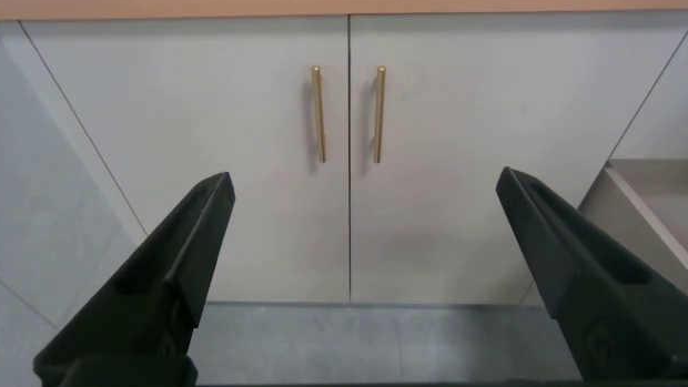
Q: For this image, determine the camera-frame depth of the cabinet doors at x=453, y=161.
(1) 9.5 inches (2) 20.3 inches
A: (2) 20.3 inches
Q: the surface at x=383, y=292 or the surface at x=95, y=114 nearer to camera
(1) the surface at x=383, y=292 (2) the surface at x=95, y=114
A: (2) the surface at x=95, y=114
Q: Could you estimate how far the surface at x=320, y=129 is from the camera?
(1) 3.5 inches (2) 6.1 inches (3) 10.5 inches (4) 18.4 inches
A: (4) 18.4 inches
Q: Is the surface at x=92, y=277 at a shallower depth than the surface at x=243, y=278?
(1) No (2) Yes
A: (2) Yes
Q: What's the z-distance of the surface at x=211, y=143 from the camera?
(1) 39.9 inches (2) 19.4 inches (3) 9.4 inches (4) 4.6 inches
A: (2) 19.4 inches
